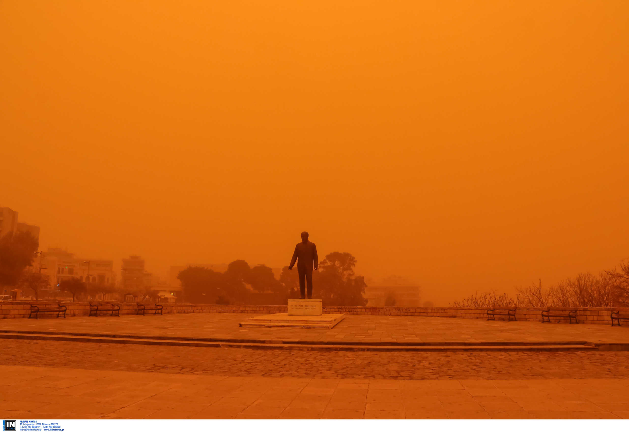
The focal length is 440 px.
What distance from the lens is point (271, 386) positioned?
6.46 meters

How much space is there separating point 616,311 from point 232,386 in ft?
49.5

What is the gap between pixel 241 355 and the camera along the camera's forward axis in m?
9.62

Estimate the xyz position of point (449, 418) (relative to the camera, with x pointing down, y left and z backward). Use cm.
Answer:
(221, -148, -477)

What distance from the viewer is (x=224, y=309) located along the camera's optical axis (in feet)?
82.5

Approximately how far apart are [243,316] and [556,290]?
1743 cm

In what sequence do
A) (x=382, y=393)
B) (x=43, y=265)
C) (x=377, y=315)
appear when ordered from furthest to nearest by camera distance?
(x=43, y=265), (x=377, y=315), (x=382, y=393)

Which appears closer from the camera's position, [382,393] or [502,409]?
[502,409]

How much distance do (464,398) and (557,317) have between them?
45.9 ft

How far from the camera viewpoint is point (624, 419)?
15.1ft

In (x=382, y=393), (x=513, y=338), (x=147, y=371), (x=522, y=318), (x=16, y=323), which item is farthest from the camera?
(x=522, y=318)

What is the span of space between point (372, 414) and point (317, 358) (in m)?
4.30

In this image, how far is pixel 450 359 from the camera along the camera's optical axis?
356 inches

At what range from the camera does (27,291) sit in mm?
64688

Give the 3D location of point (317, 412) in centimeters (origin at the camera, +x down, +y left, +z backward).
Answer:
(228, -4, -507)

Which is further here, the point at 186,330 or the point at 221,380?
the point at 186,330

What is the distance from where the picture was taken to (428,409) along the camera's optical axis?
5188mm

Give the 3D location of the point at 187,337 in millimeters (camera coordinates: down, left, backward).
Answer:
(3190, 3332, -11508)

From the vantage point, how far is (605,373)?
749cm

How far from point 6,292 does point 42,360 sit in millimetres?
53706

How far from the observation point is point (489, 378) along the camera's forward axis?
7180mm

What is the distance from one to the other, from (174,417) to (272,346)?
19.2ft

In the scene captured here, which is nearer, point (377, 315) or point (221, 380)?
point (221, 380)
